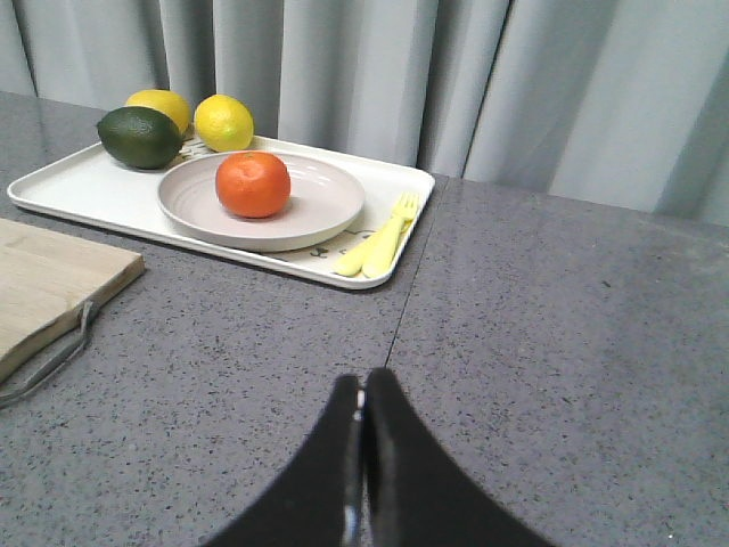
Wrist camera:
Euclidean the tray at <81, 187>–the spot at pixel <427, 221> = 36.2 centimeters
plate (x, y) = <320, 206>
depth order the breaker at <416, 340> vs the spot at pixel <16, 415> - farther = No breaker in this image
